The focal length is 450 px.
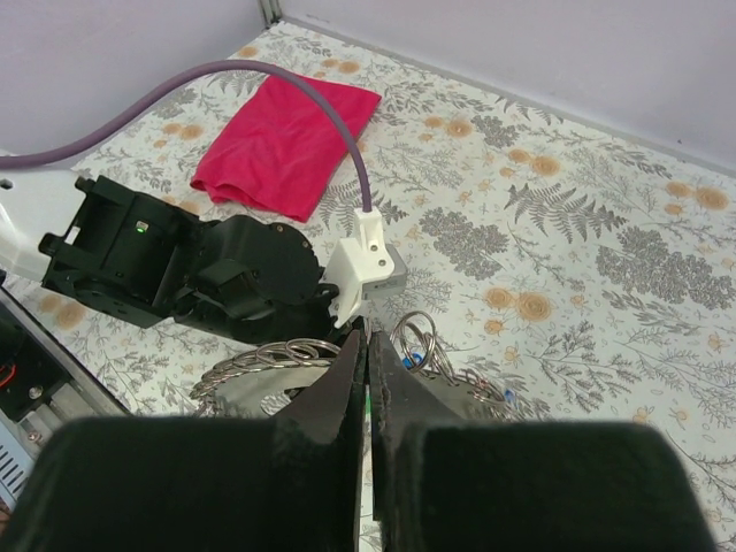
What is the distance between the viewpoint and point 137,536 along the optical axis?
29 mm

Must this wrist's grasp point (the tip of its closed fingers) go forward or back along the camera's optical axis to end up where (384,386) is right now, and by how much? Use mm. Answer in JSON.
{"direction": "back", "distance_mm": 55}

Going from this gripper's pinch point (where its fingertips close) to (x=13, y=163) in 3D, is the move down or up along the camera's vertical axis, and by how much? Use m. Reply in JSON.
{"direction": "up", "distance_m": 0.086}

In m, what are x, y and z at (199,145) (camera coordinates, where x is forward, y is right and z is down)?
(0.731, -0.282, -0.222)

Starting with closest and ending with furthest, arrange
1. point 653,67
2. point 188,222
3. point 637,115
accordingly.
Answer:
point 188,222
point 653,67
point 637,115

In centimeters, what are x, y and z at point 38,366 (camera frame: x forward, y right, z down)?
(52.3, -39.2, 10.0)

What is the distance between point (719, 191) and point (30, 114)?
40.49 inches

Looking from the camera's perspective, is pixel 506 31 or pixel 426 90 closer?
pixel 506 31

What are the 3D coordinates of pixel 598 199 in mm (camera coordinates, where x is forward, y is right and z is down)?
(606, 307, -111)

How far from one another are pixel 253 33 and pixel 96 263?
870mm

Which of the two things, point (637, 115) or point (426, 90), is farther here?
point (426, 90)

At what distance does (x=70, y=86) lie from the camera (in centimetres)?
73.6

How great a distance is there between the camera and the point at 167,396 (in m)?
0.502

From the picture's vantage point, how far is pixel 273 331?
14.07 inches

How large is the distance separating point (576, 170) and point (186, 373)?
58.1 cm

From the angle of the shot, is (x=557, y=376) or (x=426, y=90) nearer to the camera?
(x=557, y=376)

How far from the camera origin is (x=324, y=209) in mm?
631

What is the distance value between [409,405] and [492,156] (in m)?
0.639

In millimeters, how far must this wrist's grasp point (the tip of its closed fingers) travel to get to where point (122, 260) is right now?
215

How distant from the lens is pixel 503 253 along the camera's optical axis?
22.43 inches

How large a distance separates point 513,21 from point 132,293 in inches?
26.15

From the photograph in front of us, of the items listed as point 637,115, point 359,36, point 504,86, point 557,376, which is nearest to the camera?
point 557,376

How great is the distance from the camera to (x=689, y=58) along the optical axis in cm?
56.9

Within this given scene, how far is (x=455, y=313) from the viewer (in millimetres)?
530

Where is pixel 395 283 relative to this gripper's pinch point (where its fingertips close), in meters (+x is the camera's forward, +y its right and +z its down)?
(0.224, 0.020, -0.017)

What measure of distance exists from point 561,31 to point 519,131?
14.6 centimetres

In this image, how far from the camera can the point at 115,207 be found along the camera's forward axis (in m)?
0.293
